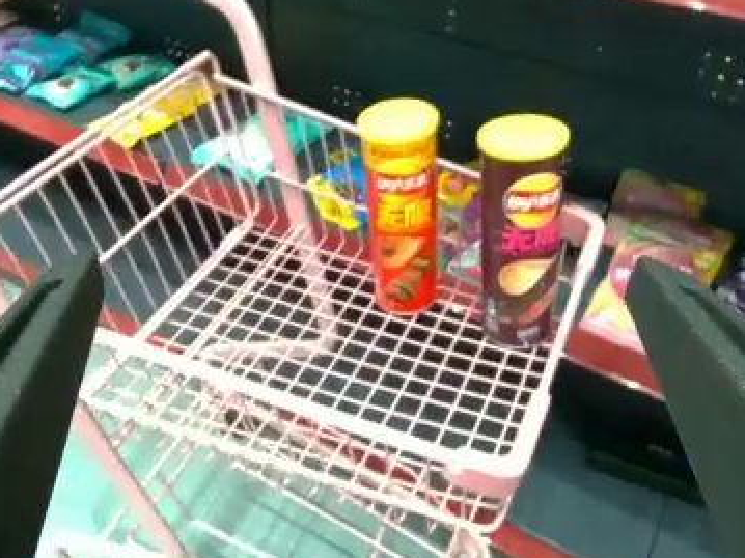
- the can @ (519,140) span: 20.8 centimeters.
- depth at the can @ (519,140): 52.4 centimeters.
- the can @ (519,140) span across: 6.1 centimeters.
